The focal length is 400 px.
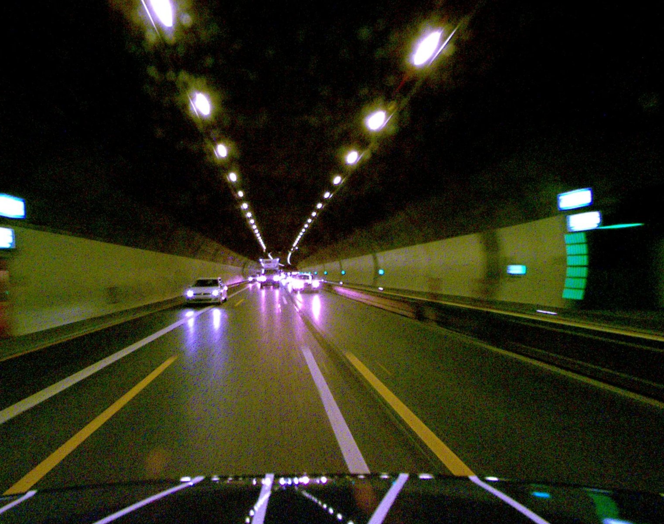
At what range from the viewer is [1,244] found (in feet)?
27.4

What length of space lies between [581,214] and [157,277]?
20617mm

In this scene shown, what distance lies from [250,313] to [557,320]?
10.4 metres

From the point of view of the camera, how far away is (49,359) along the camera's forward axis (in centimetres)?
751

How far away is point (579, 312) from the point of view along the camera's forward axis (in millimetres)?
13577

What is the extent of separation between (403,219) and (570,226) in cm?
1286

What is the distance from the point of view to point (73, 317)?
12367 mm

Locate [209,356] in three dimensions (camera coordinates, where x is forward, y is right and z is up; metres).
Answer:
(7.77, -2.54, -1.94)

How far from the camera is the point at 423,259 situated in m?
26.9

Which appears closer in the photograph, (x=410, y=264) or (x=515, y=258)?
(x=515, y=258)

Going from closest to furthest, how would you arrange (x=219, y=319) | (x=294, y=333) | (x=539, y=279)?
(x=294, y=333) → (x=219, y=319) → (x=539, y=279)

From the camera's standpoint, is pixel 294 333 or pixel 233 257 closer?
pixel 294 333

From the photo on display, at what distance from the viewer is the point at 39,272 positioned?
10813mm

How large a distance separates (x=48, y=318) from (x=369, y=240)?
1166 inches

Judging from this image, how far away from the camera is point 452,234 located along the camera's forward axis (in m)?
22.0

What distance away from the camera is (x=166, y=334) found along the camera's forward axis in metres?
10.7

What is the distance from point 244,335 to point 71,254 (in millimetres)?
7412

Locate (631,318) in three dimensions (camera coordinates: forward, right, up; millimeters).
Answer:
(12229, 7958, -1562)

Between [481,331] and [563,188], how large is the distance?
7294mm

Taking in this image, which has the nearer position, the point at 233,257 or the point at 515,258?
the point at 515,258

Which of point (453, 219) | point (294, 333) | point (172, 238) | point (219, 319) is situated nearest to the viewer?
point (294, 333)

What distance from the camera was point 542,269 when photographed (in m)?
15.7

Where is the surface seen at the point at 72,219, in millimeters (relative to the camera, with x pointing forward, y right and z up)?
(11985, -8617, 1413)
